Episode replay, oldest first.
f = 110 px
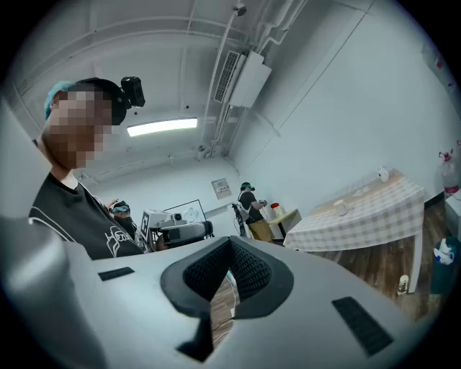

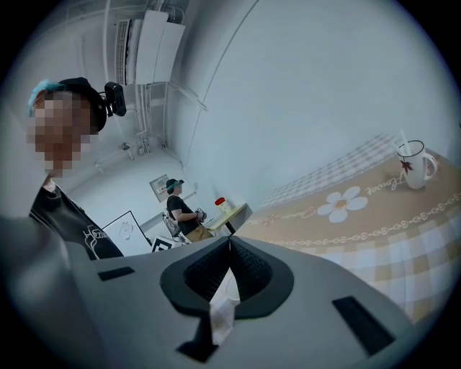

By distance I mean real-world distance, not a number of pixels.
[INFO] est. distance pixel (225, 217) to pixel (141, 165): 228 cm
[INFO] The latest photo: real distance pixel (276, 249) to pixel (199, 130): 165 cm
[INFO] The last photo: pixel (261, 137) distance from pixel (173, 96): 175 cm
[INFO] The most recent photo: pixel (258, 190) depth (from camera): 122 cm
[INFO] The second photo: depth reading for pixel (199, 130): 144 cm
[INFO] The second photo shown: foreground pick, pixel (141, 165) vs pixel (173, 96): pixel (173, 96)
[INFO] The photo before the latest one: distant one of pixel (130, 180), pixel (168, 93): pixel (130, 180)
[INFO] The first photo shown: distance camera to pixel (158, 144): 220 cm
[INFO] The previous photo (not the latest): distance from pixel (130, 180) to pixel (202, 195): 196 cm
